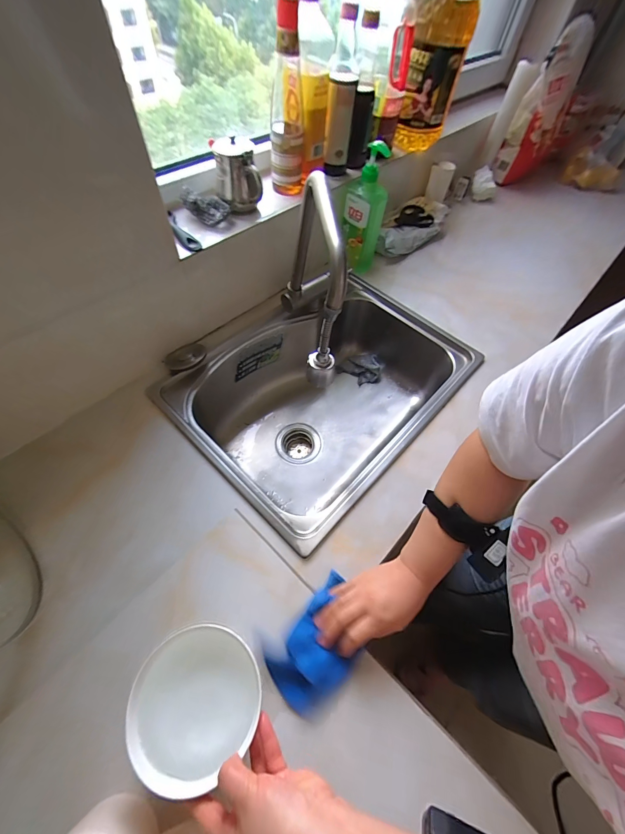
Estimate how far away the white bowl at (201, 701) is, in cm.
33.5
